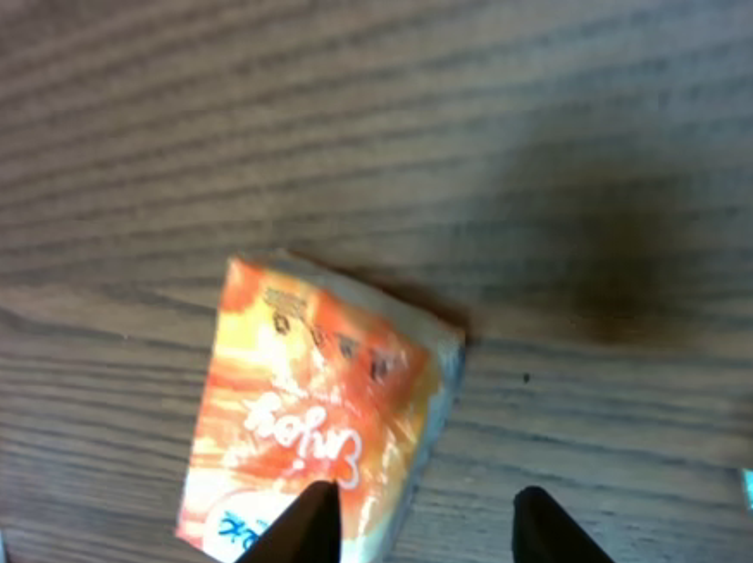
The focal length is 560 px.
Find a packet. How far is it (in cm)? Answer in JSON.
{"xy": [317, 431], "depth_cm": 12.1}
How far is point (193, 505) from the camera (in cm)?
13.5
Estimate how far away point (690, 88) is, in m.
0.112
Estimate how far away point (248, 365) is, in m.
0.125
